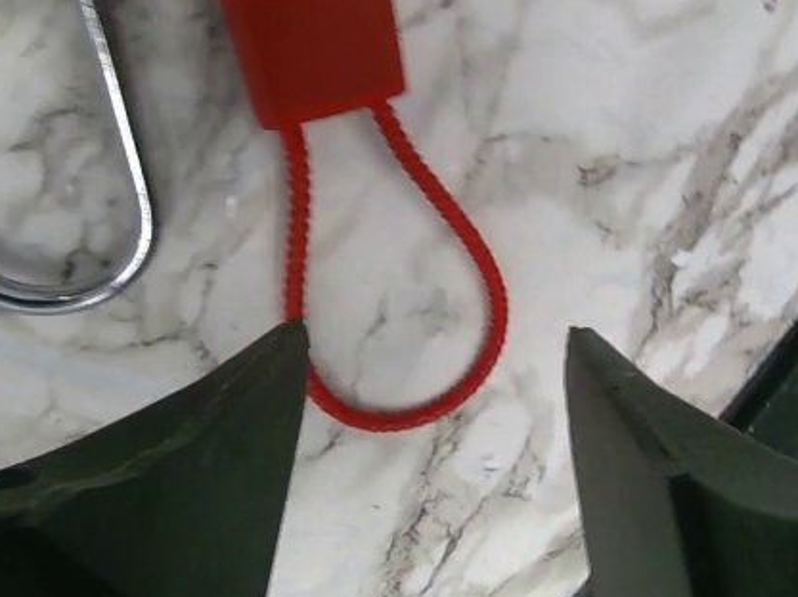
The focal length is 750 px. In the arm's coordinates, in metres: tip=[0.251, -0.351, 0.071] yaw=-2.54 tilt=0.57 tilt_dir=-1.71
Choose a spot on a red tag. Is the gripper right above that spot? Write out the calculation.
Red tag: at (307, 12)
Spot straight below the gripper: (358, 235)
Error right in the picture ≈ -0.013 m
Error up in the picture ≈ 0.060 m
Picture right, in the arm's axes = (cos(yaw), sin(yaw)) = (cos(-2.54), sin(-2.54)) = (-0.824, -0.566)
Picture up, in the arm's axes = (-sin(yaw), cos(yaw)) = (0.566, -0.824)
Move = error right · picture right + error up · picture up = -0.013 · (-0.824, -0.566) + 0.060 · (0.566, -0.824) = (0.045, -0.042) m
Goal = tip + move = (0.251, -0.351) + (0.045, -0.042) = (0.296, -0.393) m
Length of the move = √(0.045² + (-0.042)²) = 0.062 m
Lined up (within 0.02 m)? 0.062 ≥ 0.02, so no
